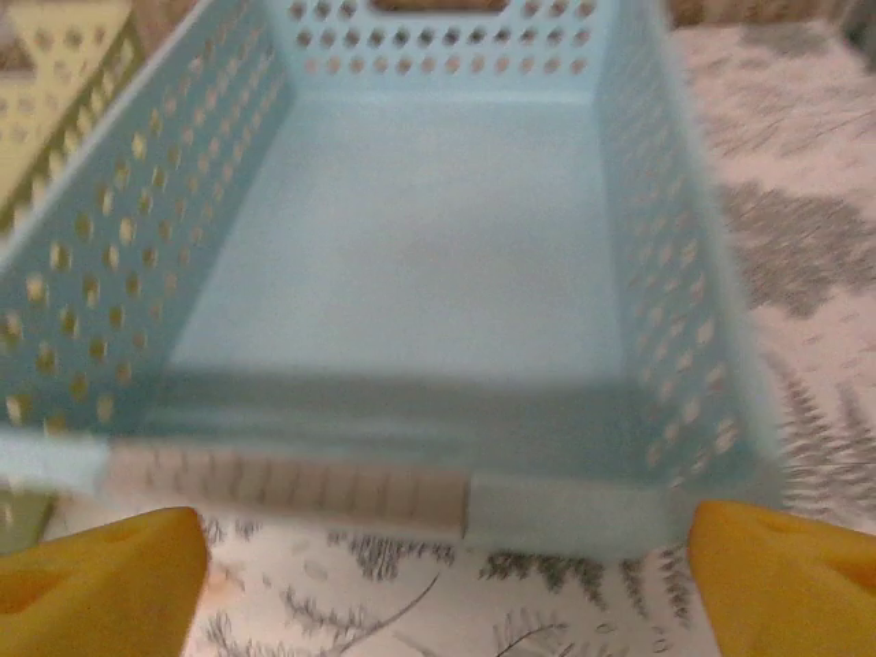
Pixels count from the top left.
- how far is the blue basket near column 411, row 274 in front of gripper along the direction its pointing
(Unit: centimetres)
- 16.8 cm.
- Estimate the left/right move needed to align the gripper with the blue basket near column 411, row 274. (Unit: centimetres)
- Left by 1.4 cm.
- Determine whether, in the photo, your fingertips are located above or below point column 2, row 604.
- Above.
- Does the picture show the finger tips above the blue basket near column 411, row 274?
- No.
